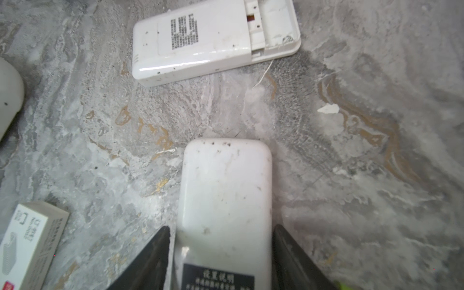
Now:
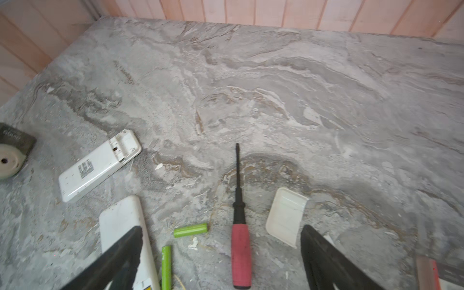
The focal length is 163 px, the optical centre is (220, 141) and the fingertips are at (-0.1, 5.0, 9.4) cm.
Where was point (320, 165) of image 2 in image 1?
out of view
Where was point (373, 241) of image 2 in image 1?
out of view
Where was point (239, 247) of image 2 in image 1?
out of view
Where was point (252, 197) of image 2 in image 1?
out of view
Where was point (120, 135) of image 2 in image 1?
out of view
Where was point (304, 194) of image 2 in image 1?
out of view
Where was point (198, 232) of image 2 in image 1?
out of view
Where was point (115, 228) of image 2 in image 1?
[215, 197]
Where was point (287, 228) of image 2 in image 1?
out of view
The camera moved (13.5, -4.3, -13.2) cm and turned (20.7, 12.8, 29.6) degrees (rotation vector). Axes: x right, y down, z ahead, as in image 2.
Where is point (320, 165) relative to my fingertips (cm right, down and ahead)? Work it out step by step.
Match in image 1: out of view, so can't triangulate
Depth by eye: about 22.0 cm
Right of the camera: about 13.6 cm
Down from the camera: about 3.0 cm
From the fingertips = (right, down, depth) - fingertips = (13.6, 3.0, 22.0) - (-0.1, 5.0, 9.4) = (13.7, -2.0, 12.6) cm
Would closing now pinch that exact spot? no
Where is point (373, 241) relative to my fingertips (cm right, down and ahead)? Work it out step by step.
Match in image 1: out of view, so can't triangulate
Depth by eye: about 17.6 cm
Right of the camera: about 16.7 cm
Down from the camera: about 10.1 cm
From the fingertips = (right, down, depth) - fingertips = (16.7, 10.1, 17.6) - (-0.1, 5.0, 9.4) = (16.8, 5.1, 8.2) cm
Would closing now pinch that exact spot? no
